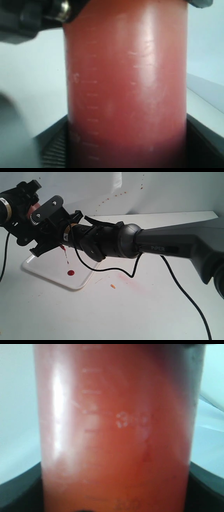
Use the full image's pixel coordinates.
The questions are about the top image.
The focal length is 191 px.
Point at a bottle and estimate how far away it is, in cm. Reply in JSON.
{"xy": [124, 93], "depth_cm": 7.8}
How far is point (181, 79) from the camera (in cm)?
9.2
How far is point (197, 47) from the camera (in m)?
0.413
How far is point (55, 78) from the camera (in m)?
0.449
